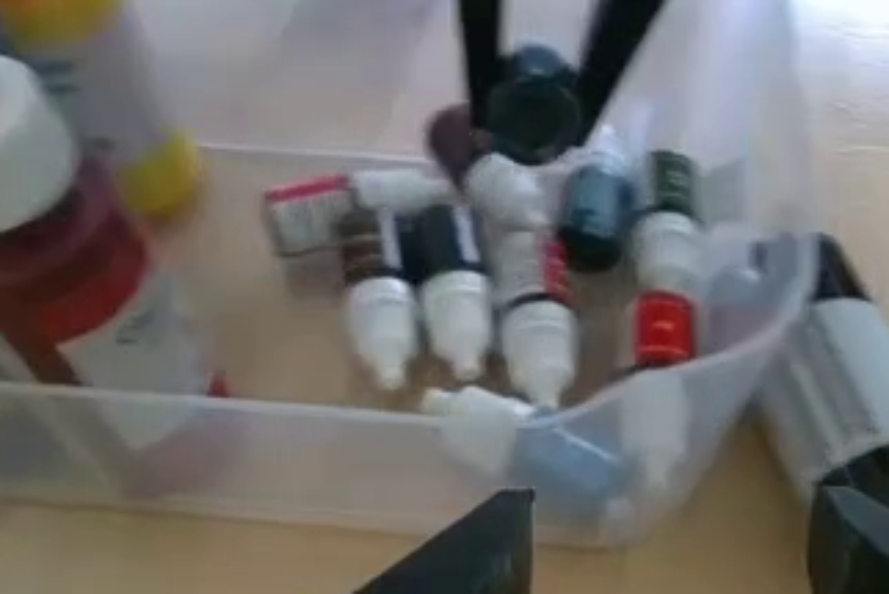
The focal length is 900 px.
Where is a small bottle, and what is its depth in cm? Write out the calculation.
Location: (382, 297)
Opposite edges: (347, 302), (416, 296)
Apparent size = √((416 − 347)² + (302 − 296)²) = 69 px
True size ≈ 1.6 cm
Depth = focal length × true size / apparent size = 900 × 1.6 / 69 = 20.9 cm
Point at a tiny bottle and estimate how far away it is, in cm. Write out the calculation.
Location: (456, 285)
Opposite edges: (420, 294), (489, 291)
Apparent size = √((489 − 420)² + (294 − 291)²) = 69 px
True size ≈ 1.7 cm
Depth = focal length × true size / apparent size = 900 × 1.7 / 69 = 22.2 cm
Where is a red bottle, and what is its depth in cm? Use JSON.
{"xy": [20, 241], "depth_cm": 14.0}
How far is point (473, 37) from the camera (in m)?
0.18
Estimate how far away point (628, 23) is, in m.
0.18
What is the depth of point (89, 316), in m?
0.15
